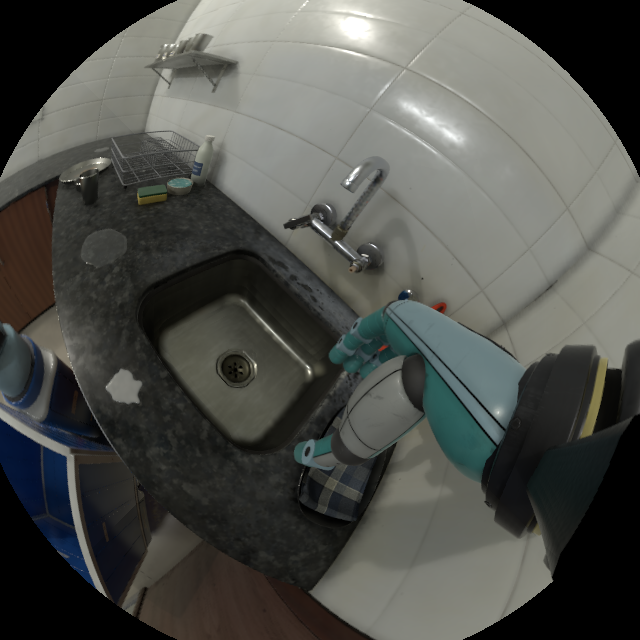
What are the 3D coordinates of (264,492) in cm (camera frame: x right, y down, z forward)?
(-8.4, 26.0, 23.6)

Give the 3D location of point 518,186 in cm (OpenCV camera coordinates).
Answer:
(38.9, -26.2, 21.9)

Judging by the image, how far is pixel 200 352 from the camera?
0.478m

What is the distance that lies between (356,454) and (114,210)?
75.4 centimetres

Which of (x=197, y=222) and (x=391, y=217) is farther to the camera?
(x=197, y=222)

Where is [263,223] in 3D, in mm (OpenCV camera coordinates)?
(-176, -300, 594)

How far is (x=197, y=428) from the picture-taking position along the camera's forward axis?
247 millimetres

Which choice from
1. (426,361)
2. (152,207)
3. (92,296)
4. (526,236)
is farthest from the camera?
(152,207)

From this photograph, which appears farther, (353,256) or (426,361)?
(353,256)

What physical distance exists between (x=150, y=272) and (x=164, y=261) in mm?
44

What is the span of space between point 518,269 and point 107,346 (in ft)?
2.592

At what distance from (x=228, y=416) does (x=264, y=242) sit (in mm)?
469

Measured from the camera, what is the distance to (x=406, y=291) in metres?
0.469

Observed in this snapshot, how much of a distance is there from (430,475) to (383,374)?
0.325m

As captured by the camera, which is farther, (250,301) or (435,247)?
(250,301)

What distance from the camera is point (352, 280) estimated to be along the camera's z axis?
53.9 centimetres

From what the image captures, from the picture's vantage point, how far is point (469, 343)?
0.212 feet

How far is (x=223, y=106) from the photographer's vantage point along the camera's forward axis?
1.357ft

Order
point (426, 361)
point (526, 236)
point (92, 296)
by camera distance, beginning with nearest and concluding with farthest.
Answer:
point (426, 361) < point (92, 296) < point (526, 236)

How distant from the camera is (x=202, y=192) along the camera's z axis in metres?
0.559

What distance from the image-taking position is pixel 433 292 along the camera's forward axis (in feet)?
1.437

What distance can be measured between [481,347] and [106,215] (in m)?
0.758

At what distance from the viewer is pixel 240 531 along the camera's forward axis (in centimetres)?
17.9
